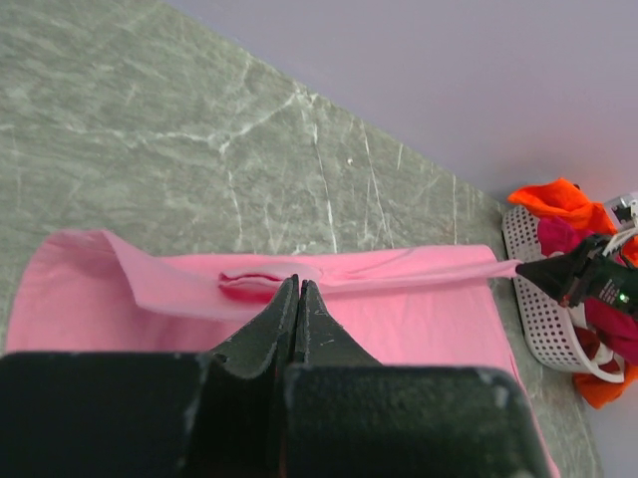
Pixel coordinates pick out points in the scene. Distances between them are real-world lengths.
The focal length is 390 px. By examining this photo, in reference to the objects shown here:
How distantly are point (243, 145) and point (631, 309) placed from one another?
510 mm

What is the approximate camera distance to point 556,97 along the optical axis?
562mm

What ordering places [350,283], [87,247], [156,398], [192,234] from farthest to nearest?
1. [350,283]
2. [192,234]
3. [87,247]
4. [156,398]

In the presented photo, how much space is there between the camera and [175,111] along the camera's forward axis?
37.5 cm

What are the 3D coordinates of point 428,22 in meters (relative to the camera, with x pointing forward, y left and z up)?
(0.454, -0.130, 0.257)

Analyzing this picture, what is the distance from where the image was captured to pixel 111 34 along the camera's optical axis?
0.359 m

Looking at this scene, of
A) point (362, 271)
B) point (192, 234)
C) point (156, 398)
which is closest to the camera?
point (156, 398)

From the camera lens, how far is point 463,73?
521 millimetres

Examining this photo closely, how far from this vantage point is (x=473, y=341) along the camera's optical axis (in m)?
0.567

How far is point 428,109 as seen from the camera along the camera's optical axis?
57.7 centimetres

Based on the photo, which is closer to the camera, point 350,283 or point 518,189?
point 350,283

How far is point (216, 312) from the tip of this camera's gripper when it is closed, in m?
0.190

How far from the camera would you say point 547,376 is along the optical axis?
2.255ft

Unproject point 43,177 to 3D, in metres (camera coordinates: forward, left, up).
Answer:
(0.281, 0.200, 0.047)

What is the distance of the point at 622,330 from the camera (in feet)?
1.973

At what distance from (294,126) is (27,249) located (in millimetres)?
313

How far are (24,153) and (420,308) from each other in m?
0.443

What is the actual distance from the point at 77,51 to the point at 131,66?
4.4cm

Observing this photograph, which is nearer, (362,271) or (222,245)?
(222,245)

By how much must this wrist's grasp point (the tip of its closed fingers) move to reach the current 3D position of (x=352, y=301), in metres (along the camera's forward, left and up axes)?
(0.285, -0.045, -0.049)

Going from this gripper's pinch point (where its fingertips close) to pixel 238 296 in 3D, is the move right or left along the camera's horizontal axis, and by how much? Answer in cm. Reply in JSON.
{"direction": "left", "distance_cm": 6.2}

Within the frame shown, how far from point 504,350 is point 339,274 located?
35.8 cm

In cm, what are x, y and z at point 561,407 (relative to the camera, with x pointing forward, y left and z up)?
(68.0, -43.1, -29.4)

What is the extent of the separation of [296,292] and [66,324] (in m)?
0.211

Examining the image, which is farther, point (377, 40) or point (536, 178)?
point (536, 178)

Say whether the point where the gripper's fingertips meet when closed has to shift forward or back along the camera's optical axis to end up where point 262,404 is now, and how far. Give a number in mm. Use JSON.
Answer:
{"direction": "back", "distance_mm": 98}

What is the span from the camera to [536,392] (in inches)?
25.24
